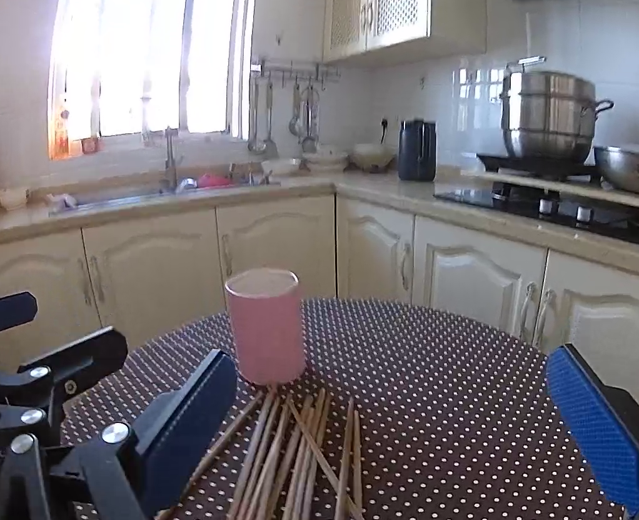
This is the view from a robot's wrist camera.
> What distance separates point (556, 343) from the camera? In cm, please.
Around 69.2 cm.
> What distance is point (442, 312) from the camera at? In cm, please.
Its depth is about 56.2 cm.
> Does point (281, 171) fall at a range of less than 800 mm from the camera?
no
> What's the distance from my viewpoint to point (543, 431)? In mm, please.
Close to 301 mm.
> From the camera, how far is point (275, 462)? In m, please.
Roughly 0.299 m.
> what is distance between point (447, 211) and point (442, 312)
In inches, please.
Around 16.4 in.
